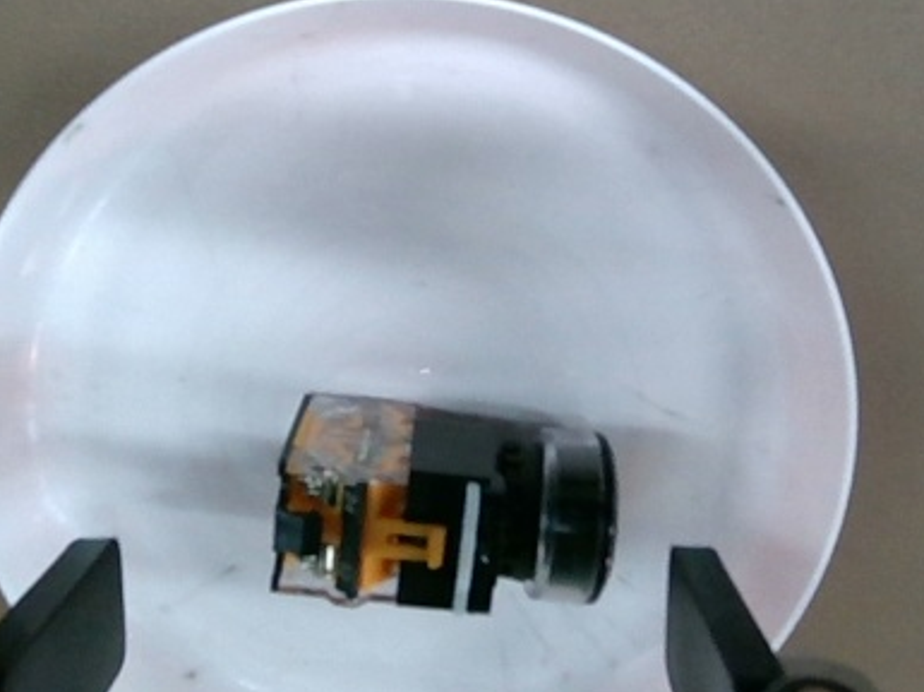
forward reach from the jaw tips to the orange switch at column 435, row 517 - 13 millimeters
